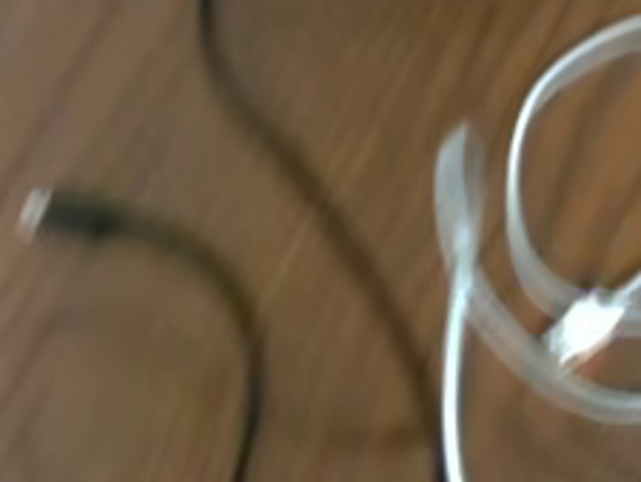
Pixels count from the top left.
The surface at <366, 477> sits 34.3 centimetres from the camera.
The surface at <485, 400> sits 32.3 centimetres from the camera.
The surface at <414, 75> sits 34.4 centimetres from the camera.
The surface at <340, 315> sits 35.2 centimetres from the camera.
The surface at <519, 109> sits 32.4 centimetres from the camera.
